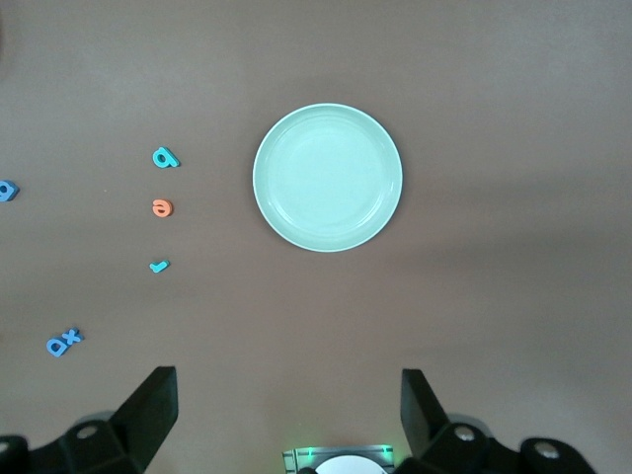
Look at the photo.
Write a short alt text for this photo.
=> A mint-green plate and several small colourful letters lie on a plain grey-brown surface in front of a robot gripper.
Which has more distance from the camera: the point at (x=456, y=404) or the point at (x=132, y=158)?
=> point at (x=456, y=404)
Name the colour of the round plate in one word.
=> Mint
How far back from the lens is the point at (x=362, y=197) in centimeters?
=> 53.5
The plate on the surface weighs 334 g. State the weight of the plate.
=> 334 g
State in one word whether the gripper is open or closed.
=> Open
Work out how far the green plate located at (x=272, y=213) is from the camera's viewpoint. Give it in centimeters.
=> 53.3
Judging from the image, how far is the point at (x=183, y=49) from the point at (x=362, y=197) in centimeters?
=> 30.4
